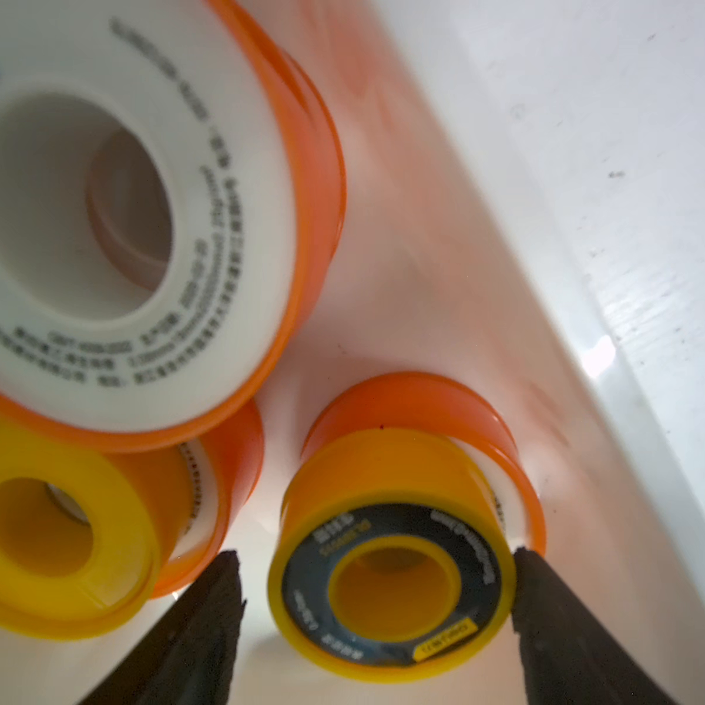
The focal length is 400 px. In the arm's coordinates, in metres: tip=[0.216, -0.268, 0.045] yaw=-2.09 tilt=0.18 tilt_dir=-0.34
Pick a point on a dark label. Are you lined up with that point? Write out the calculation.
Dark label: pixel (392, 585)
Where the gripper would land: (388, 571)
Gap right in the picture ≈ 0.001 m
Gap up in the picture ≈ -0.003 m
Picture right, in the arm's axes = (cos(yaw), sin(yaw)) = (cos(-2.09), sin(-2.09)) = (-0.496, -0.868)
Picture up, in the arm's axes = (-sin(yaw), cos(yaw)) = (0.868, -0.496)
Move = gap right × picture right + gap up × picture up = 0.001 × (-0.496, -0.868) + (-0.003) × (0.868, -0.496) = (-0.003, 0.001) m
Goal = tip + move = (0.216, -0.268) + (-0.003, 0.001) = (0.213, -0.267) m
Distance to move = √((-0.003)² + 0.001²) = 0.003 m
Lined up (within 0.02 m)? 0.003 < 0.02, so yes
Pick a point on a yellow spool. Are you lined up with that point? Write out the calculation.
Yellow spool: pixel (25, 531)
Where the gripper would land: (388, 571)
Gap right in the picture ≈ -0.088 m
Gap up in the picture ≈ 0.009 m
Picture right, in the arm's axes = (cos(yaw), sin(yaw)) = (cos(-2.09), sin(-2.09)) = (-0.496, -0.868)
Picture up, in the arm's axes = (-sin(yaw), cos(yaw)) = (0.868, -0.496)
Move = gap right × picture right + gap up × picture up = -0.088 × (-0.496, -0.868) + 0.009 × (0.868, -0.496) = (0.051, 0.072) m
Goal = tip + move = (0.216, -0.268) + (0.051, 0.072) = (0.267, -0.196) m
Distance to move = √(0.051² + 0.072²) = 0.088 m
Lined up (within 0.02 m)? 0.088 ≥ 0.02, so no
